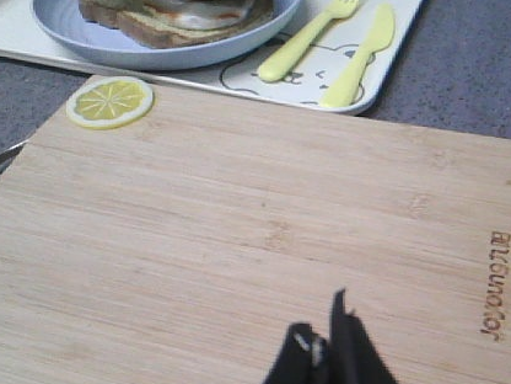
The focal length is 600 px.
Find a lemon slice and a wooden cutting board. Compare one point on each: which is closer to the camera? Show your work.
Lemon slice: pixel (107, 104), depth ≈ 42.2 cm
Wooden cutting board: pixel (116, 294), depth ≈ 30.9 cm
Comparison: 30.9 < 42.2
Closer to the camera: wooden cutting board
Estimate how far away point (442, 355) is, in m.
0.28
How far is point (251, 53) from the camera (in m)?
0.50
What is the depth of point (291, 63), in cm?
47.7
